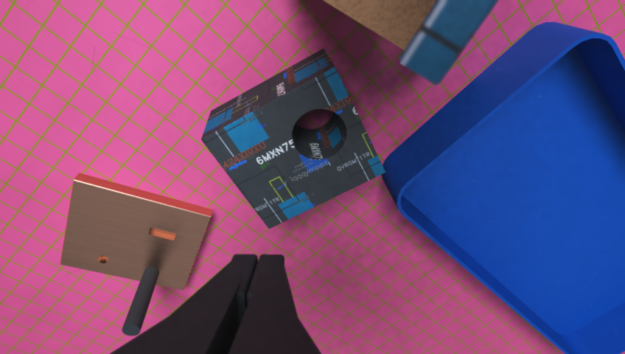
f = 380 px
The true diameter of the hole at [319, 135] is 3.1 centimeters.
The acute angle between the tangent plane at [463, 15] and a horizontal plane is 26°.
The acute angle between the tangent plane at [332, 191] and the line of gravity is 90°.
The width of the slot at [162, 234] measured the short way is 0.7 centimeters.
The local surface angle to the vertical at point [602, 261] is 90°.
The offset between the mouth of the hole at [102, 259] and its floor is 0.6 centimeters.
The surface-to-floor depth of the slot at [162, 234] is 0.5 centimeters.
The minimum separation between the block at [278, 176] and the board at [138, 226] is 4.3 centimeters.
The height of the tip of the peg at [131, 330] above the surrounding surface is 5.3 centimeters.
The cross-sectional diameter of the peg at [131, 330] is 1.1 centimeters.
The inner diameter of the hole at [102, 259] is 0.8 centimeters.
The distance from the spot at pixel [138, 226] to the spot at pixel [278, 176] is 12.3 centimeters.
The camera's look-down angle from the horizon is 59°.
